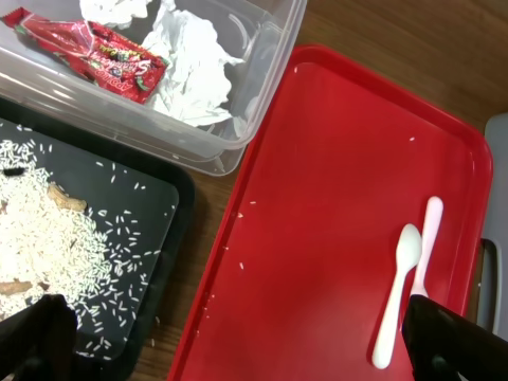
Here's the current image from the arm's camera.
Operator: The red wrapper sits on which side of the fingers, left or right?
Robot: left
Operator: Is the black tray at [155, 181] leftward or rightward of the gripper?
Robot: left
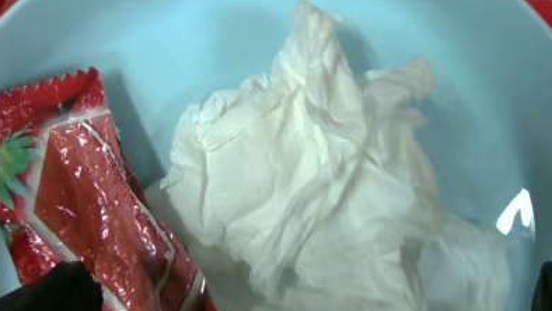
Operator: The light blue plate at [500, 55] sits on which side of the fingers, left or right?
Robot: right
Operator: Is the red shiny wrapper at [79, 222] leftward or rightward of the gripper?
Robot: left
